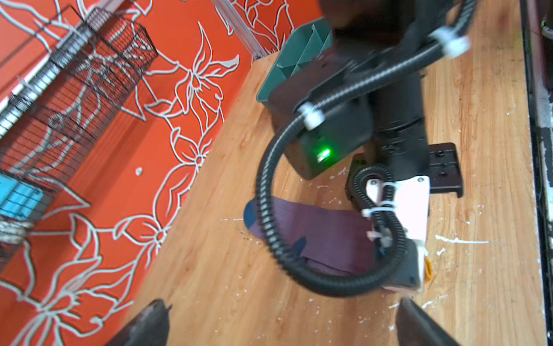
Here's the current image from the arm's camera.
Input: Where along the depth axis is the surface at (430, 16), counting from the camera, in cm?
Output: Approximately 14.7 centimeters.
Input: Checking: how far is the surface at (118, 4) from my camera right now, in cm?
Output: About 60.0 centimeters.
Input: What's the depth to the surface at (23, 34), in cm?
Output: 48.9 centimeters.
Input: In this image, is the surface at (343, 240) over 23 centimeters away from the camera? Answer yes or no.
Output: yes
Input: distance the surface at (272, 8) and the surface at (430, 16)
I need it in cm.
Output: Roughly 77.8 centimeters.
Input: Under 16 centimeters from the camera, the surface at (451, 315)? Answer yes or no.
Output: no
